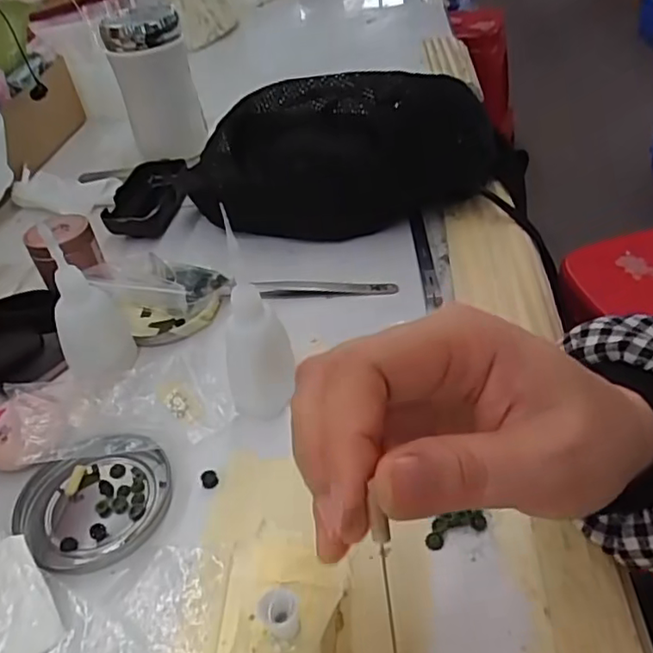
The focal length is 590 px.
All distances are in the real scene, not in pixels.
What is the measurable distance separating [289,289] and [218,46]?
2.582ft

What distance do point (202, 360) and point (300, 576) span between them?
170 millimetres

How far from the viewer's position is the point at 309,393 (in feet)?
0.577

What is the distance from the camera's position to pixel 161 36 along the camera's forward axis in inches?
21.91

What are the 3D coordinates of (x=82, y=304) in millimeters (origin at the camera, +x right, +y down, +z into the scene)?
(-147, -13, 357)

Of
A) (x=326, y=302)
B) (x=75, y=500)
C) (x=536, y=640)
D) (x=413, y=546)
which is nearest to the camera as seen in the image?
(x=536, y=640)

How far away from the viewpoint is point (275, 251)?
49.6 cm

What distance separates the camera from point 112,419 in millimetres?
345

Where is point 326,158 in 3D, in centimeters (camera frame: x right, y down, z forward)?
(0.0, -12.6, 44.7)

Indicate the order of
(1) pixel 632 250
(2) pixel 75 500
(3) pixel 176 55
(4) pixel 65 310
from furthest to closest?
(1) pixel 632 250, (3) pixel 176 55, (4) pixel 65 310, (2) pixel 75 500

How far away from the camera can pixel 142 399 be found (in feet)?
1.189

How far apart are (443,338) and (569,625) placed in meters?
0.153

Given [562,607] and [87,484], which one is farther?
[87,484]

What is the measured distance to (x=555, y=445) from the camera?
16.3 centimetres

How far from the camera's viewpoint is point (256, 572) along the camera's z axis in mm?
243

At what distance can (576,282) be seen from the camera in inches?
35.45

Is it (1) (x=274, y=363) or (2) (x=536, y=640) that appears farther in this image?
(1) (x=274, y=363)

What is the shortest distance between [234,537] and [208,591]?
0.030 m

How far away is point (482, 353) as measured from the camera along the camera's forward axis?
0.576 ft

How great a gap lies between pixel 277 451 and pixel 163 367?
108 mm

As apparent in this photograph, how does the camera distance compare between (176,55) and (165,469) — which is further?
(176,55)

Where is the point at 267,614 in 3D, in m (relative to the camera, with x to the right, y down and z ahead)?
(-0.021, 0.104, 0.214)

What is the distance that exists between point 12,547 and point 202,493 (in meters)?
0.090
